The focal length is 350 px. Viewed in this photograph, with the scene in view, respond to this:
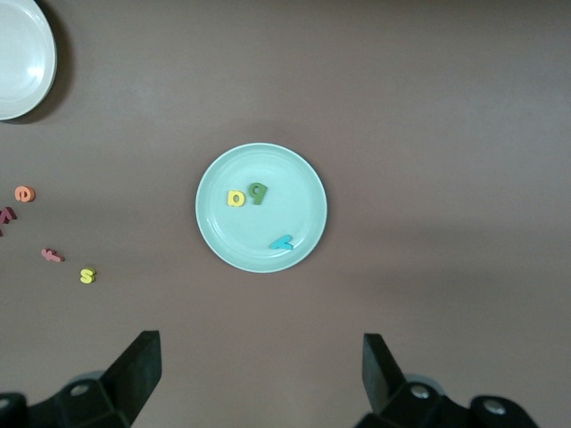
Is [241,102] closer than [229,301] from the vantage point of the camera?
Yes

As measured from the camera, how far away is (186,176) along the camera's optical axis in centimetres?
54.3

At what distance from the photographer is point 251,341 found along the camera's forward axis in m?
0.592

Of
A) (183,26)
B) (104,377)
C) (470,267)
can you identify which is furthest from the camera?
(470,267)

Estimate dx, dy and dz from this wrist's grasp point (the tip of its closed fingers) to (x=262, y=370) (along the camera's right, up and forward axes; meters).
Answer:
(-0.033, -0.212, 0.438)

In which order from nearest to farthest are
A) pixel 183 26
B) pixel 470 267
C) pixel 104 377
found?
pixel 104 377, pixel 183 26, pixel 470 267

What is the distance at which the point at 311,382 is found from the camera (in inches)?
23.70

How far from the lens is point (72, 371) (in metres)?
0.616

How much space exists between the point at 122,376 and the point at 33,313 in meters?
0.629

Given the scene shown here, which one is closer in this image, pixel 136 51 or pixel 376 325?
pixel 136 51

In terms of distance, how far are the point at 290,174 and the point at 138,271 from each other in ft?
0.990

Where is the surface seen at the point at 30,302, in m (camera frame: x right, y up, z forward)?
(-0.446, -0.152, 0.593)

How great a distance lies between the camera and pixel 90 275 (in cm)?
57.2

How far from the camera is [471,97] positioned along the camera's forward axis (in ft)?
1.665

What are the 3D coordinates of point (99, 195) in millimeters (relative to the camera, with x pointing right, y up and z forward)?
(-304, 32, 553)

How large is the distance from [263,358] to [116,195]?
36.7 centimetres

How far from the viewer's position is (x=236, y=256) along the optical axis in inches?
21.71

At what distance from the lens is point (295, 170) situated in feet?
1.712

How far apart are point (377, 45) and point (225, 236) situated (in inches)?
14.49

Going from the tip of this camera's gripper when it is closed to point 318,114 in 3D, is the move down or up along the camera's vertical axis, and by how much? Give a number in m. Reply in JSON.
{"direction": "up", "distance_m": 0.212}

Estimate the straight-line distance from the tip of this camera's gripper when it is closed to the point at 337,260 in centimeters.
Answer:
40.6

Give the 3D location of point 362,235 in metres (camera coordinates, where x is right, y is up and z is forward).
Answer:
(0.119, -0.033, 0.551)

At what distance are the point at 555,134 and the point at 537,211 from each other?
0.389 feet

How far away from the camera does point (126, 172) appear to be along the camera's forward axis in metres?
0.545

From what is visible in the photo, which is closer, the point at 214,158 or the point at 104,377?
the point at 104,377

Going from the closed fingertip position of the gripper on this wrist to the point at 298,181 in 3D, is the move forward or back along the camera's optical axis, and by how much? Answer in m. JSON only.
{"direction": "forward", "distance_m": 0.364}

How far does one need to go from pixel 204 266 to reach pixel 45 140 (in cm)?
31.9
